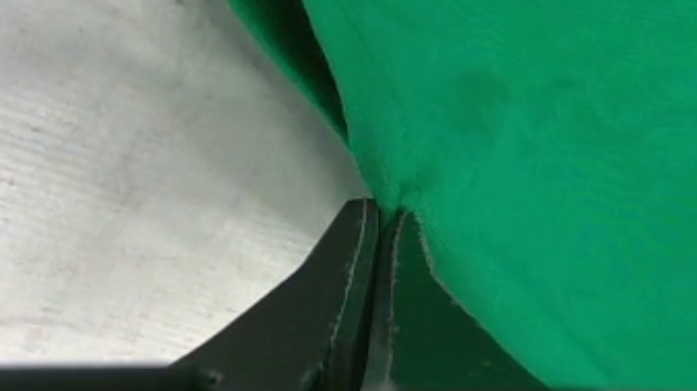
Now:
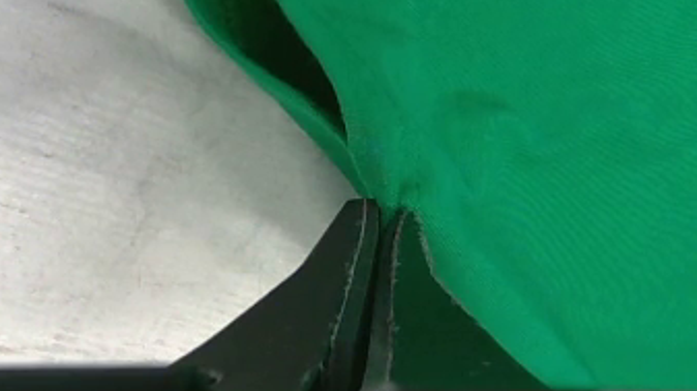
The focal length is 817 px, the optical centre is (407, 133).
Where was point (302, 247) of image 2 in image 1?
[286, 227]
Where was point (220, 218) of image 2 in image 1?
[200, 192]
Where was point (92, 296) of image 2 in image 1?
[77, 269]
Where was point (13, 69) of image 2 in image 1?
[2, 44]
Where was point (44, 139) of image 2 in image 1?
[31, 113]
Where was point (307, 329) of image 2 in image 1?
on the gripper
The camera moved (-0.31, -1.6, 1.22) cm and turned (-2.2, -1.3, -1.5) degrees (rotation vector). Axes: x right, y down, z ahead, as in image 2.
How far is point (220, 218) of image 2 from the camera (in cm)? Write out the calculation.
Same point in image 1: (200, 192)
Lens distortion: small
Corrected for the turn = (200, 192) rotated by (2.2, 1.3, 1.5) degrees = (219, 155)
Shift in y = 155 - 218 = -63 px
Pixels from centre = 155 - 133 = 22 px
Depth = (focal length * move down - pixels from centre * move ahead) / shift = (817 * (-1.6) - 22 * 1.22) / (-63) = (-1307.2 - 26.84) / (-63) = -1334.04 / (-63) = 21.2 cm
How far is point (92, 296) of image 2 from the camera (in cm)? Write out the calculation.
Same point in image 1: (77, 269)
Lens distortion: small
Corrected for the turn = (77, 269) rotated by (2.2, 1.3, 1.5) degrees = (97, 228)
Shift in y = 228 - 296 = -68 px
Pixels from centre = 228 - 133 = 95 px
Depth = (focal length * move down - pixels from centre * move ahead) / shift = (817 * (-1.6) - 95 * 1.22) / (-68) = (-1307.2 - 115.9) / (-68) = -1423.1 / (-68) = 20.9 cm
